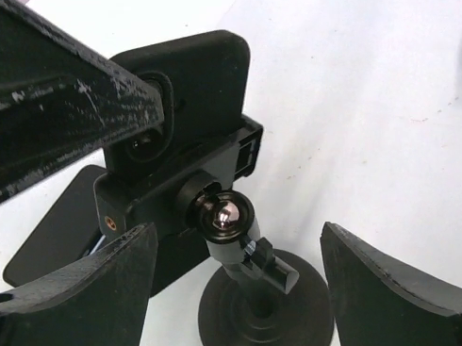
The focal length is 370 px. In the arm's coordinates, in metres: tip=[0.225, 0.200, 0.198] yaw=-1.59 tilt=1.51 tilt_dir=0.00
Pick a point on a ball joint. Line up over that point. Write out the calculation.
Ball joint: pixel (223, 213)
Going straight down, the gripper lands at: (251, 261)
Gap right in the image ≈ -0.009 m
Gap up in the image ≈ 0.015 m
Image right, in the arm's axes = (cos(yaw), sin(yaw)) = (cos(-1.59), sin(-1.59)) = (-0.019, -1.000)
Image up, in the arm's axes = (-sin(yaw), cos(yaw)) = (1.000, -0.019)
Move = gap right * image right + gap up * image up = -0.009 * (-0.019, -1.000) + 0.015 * (1.000, -0.019) = (0.015, 0.009) m
Goal = tip + move = (0.225, 0.200) + (0.015, 0.009) = (0.240, 0.209) m
Distance to move = sqrt(0.015^2 + 0.009^2) = 0.017 m
Lined up to begin with (within 0.02 m)? 0.017 < 0.02, so yes
